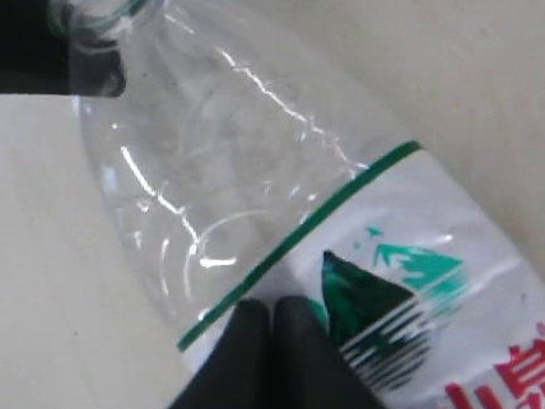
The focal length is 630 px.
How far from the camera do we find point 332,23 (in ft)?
0.479

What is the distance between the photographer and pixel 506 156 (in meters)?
0.130

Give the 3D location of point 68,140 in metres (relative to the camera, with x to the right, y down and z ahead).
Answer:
(-0.061, -0.019, 0.189)

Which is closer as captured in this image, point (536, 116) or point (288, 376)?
point (288, 376)

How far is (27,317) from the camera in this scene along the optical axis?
7.90 inches

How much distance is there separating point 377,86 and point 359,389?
3.04 inches

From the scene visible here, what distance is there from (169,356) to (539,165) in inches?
4.31

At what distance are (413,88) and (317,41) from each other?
0.086 ft

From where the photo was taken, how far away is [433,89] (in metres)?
0.136

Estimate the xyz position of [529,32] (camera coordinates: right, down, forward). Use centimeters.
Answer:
(5.2, -3.5, 12.7)

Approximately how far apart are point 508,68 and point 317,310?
0.209 feet

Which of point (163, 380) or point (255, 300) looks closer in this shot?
point (255, 300)

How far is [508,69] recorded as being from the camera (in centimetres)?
12.9

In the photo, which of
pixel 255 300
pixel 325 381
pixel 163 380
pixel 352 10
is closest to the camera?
pixel 325 381

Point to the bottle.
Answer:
(246, 142)

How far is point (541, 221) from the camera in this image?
127 millimetres

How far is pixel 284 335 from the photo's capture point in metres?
0.101

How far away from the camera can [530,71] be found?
0.417 ft
